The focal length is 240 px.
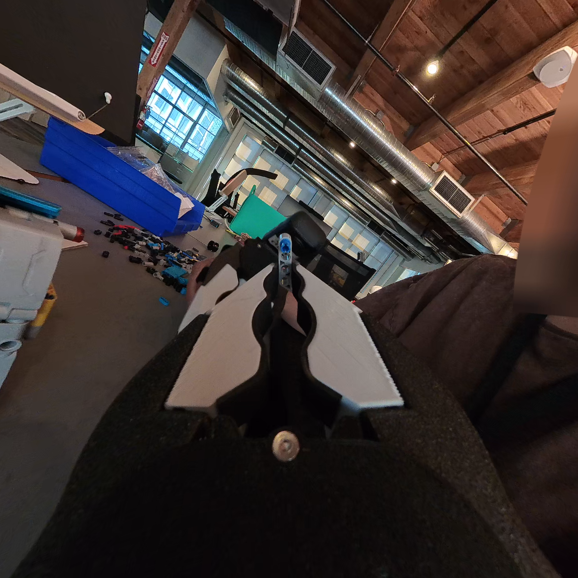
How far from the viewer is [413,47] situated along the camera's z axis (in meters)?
2.736

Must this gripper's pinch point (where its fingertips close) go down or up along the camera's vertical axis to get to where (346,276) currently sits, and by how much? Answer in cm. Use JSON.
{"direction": "up", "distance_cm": 6.9}

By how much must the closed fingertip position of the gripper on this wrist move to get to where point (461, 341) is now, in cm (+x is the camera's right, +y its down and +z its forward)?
(24.0, 8.8, 18.5)

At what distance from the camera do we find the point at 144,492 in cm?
4.5

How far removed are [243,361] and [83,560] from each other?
0.150 feet

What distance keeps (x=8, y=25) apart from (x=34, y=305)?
421 millimetres

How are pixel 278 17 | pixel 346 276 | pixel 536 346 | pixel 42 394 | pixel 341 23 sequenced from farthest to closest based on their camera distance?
pixel 341 23 → pixel 346 276 → pixel 278 17 → pixel 536 346 → pixel 42 394

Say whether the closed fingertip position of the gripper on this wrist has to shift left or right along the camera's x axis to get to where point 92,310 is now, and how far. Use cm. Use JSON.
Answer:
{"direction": "left", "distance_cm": 19.4}

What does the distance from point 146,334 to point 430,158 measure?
16.326 feet

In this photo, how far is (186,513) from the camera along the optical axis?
0.042 metres

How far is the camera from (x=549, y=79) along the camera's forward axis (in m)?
1.920

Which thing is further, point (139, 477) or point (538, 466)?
point (538, 466)

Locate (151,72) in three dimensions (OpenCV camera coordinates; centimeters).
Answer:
(-195.0, -307.1, 343.4)

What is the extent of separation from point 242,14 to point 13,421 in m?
1.065

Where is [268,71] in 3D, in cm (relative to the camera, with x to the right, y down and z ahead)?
(-36.8, -387.7, 432.9)

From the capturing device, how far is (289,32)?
9.057ft

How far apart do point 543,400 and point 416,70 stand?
4087 millimetres

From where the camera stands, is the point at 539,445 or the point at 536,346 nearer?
the point at 539,445

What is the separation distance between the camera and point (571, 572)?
179 mm

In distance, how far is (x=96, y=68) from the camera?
0.394 metres

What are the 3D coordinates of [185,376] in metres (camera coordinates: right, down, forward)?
(-0.030, 0.025, 0.070)

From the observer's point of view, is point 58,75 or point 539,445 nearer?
point 539,445

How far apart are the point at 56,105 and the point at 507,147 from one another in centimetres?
446.0

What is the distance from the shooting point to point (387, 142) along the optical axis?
11.184ft

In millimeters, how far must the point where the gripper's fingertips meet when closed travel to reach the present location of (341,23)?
4304

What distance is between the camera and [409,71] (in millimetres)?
2994

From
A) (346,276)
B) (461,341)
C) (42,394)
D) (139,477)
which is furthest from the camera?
(346,276)
